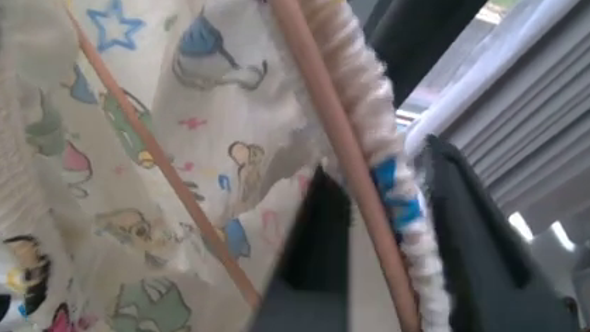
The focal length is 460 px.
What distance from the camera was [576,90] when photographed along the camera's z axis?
750 mm

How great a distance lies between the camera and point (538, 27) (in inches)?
26.65

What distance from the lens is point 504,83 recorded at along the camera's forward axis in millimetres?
802

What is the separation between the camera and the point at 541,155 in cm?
95.5

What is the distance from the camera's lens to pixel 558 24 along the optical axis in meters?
0.672

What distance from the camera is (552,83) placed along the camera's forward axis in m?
0.752
